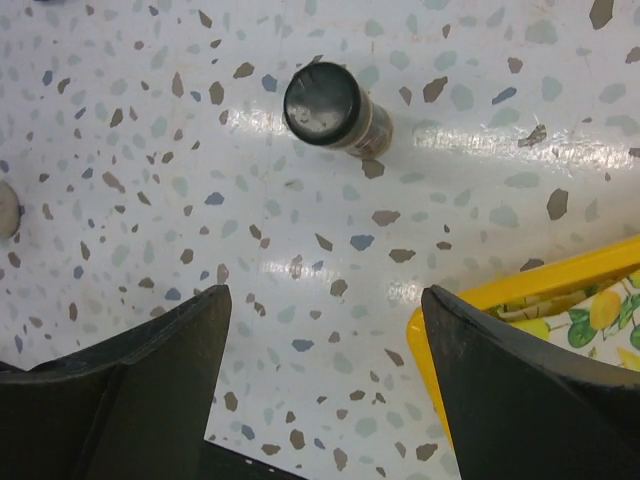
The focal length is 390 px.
### Along the viewing direction, how far away is the shaker at (333, 108)? In centimeters, please.
19 cm

### What's the depth to the surface at (114, 402)? In centimeters, please.
7 cm

### Estimate, in the real 3D scene, the distance from the surface at (474, 408) to the shaker at (333, 108). In centimeters, please.
15 cm

### How far into the scene is the surface at (264, 424), counting from the camera? In centimeters, please.
36 cm

### How far into the scene is the surface at (446, 17), counting from the camera? In centimeters, please.
27 cm

